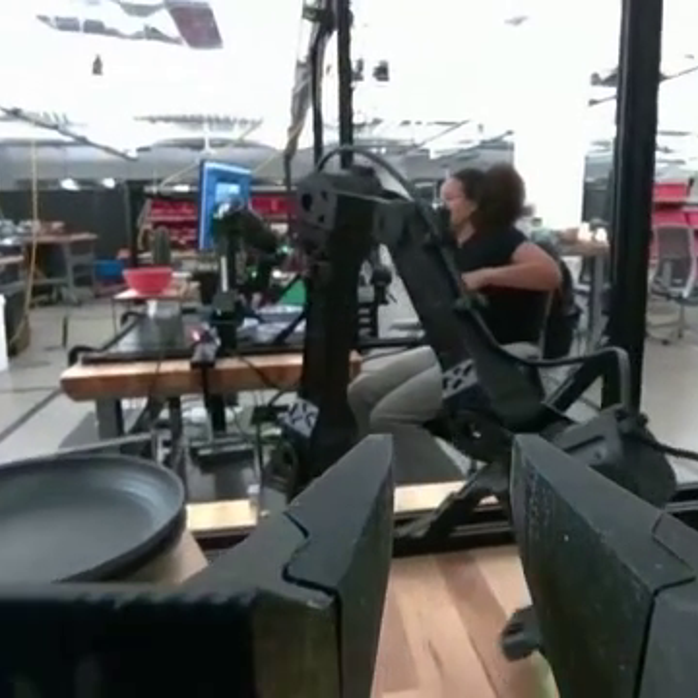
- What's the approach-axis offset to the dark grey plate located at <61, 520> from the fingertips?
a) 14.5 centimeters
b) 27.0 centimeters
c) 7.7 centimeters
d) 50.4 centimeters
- b
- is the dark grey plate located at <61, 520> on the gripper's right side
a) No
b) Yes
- a
